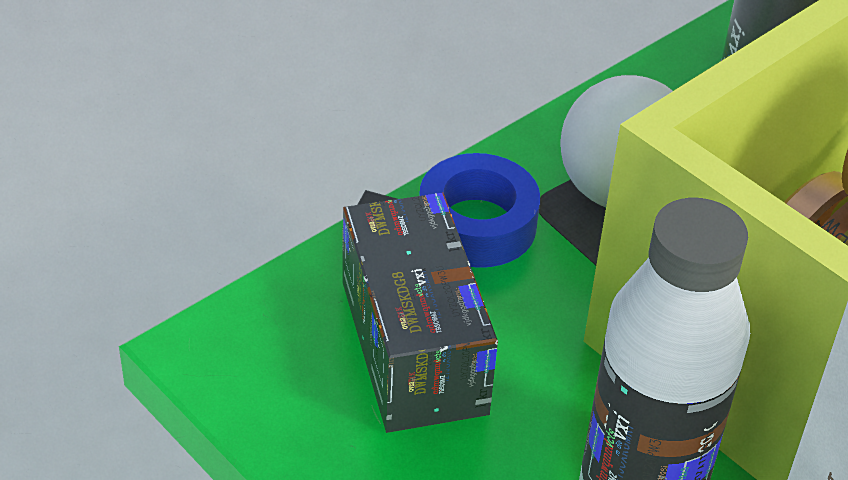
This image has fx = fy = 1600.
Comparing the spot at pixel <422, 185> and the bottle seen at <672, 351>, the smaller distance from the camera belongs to the bottle seen at <672, 351>.
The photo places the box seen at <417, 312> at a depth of 613 mm.
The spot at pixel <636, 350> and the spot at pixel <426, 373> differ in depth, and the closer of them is the spot at pixel <636, 350>.
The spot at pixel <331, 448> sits 624 mm from the camera.
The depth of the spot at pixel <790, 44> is 619 mm.
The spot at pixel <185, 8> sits 1793 mm from the camera.
